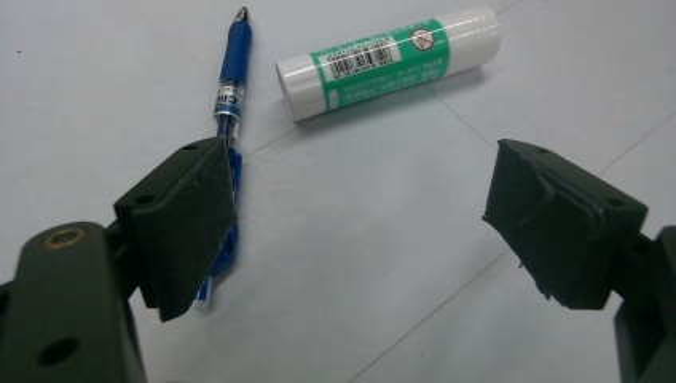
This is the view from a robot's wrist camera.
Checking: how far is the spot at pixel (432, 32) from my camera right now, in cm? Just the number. 14.3
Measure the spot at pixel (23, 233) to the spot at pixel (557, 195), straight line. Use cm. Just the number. 18.1
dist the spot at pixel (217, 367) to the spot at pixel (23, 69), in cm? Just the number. 17.9
